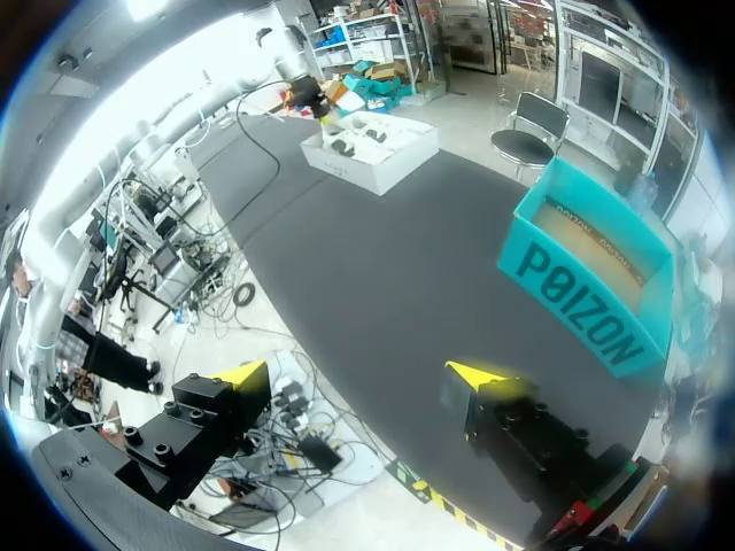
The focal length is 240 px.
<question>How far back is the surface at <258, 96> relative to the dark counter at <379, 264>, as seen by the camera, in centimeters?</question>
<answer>296.4 cm</answer>
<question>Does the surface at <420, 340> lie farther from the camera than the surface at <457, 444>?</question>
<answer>yes</answer>
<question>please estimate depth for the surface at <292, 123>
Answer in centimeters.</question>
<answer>119.1 cm</answer>
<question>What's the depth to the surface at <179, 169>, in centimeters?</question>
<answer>292.0 cm</answer>
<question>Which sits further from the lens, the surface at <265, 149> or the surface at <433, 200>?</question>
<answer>the surface at <265, 149></answer>
